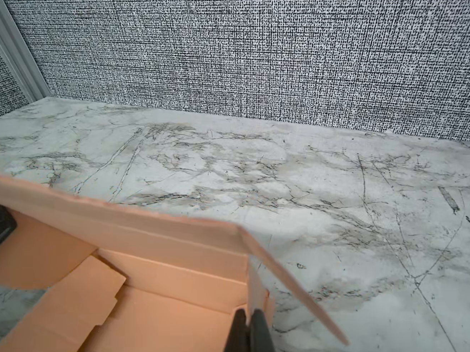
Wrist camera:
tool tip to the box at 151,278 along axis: 7.6 centimetres
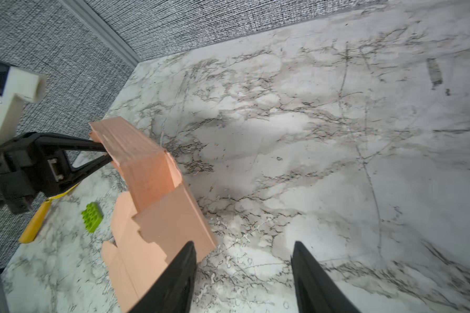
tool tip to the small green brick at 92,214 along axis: 21.8 centimetres
